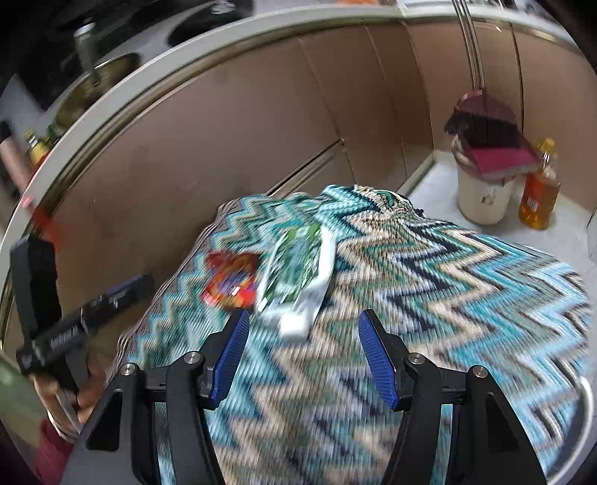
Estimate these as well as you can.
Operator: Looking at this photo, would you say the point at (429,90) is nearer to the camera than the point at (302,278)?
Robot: nope
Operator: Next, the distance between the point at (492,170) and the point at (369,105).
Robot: ~413 mm
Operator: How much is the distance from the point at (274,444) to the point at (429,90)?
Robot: ~1168 mm
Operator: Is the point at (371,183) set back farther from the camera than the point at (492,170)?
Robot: yep
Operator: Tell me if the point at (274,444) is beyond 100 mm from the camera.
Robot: yep
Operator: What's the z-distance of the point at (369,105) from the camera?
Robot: ~569 mm
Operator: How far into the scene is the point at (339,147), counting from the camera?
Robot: ~568 mm
